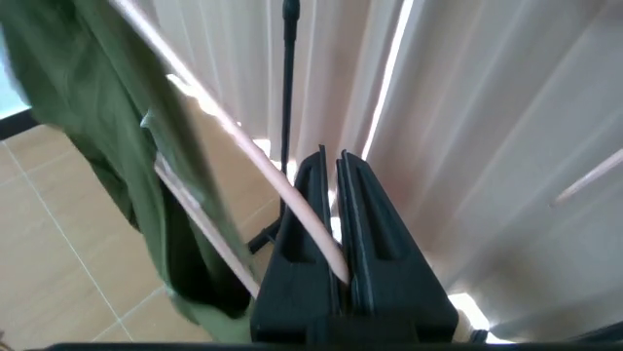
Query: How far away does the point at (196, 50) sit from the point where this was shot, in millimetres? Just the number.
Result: 1110
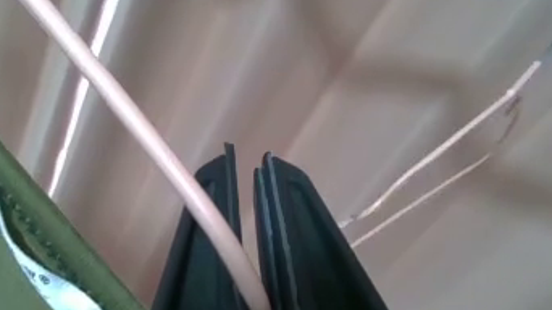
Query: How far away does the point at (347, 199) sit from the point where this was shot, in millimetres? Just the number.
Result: 635
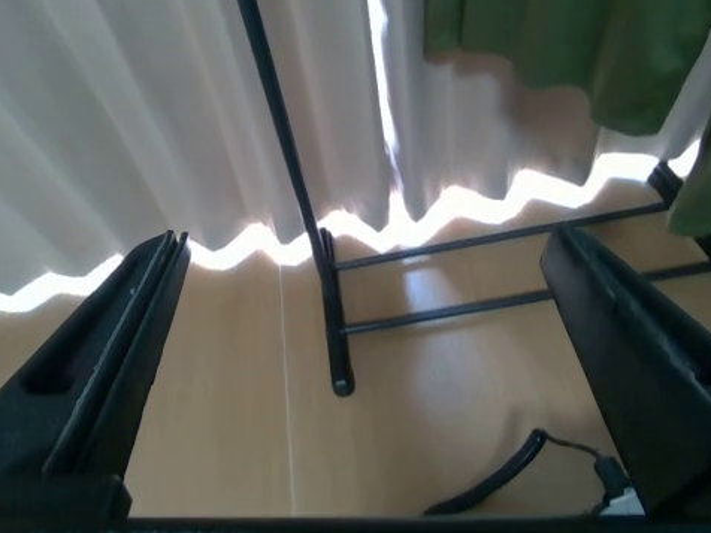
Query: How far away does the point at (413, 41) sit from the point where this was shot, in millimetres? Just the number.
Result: 778
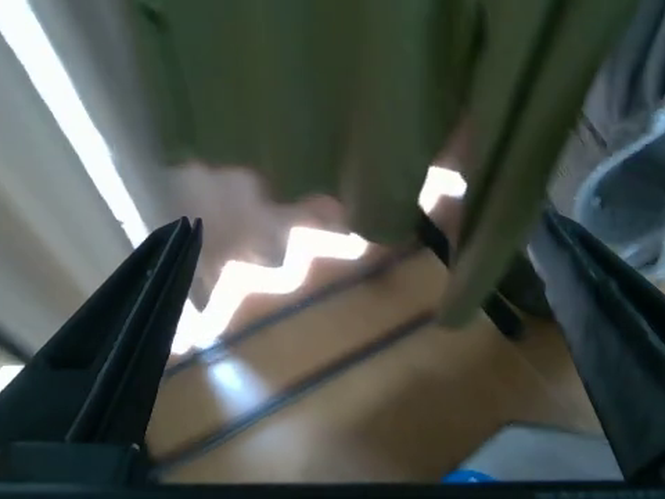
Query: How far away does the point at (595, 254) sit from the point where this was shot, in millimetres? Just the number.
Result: 136
